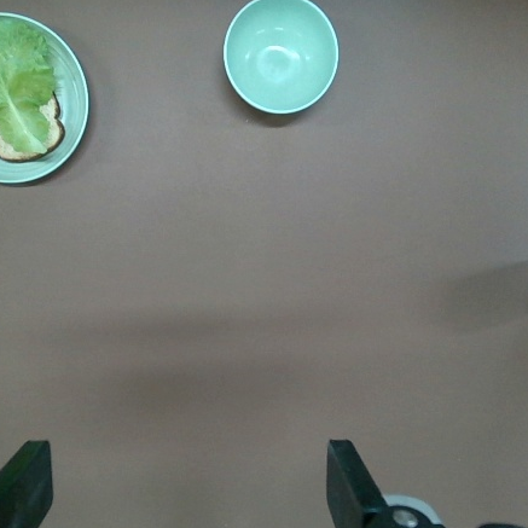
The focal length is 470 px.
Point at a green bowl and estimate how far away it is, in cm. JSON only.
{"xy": [282, 53], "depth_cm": 57.8}
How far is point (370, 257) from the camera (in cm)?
63.5
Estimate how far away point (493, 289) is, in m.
0.648
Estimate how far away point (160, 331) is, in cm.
63.7
